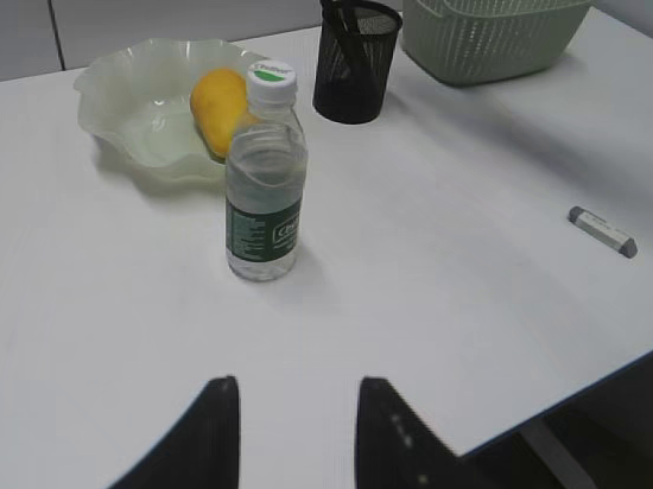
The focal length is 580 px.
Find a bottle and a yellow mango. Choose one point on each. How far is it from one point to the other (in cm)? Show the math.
Bottle: pixel (266, 160), depth ≈ 38.4 cm
Yellow mango: pixel (219, 94), depth ≈ 55.6 cm
Offset in the image plane ≈ 10.6 cm
Depth offset = 55.6 − 38.4 = 17.2 cm
Straight-line distance = √(offset in the image plane² + depth offset²) = √(10.6² + 17.2²) = 20.2 cm
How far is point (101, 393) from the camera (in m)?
0.39
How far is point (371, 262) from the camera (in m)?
0.49
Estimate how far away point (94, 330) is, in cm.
42.3
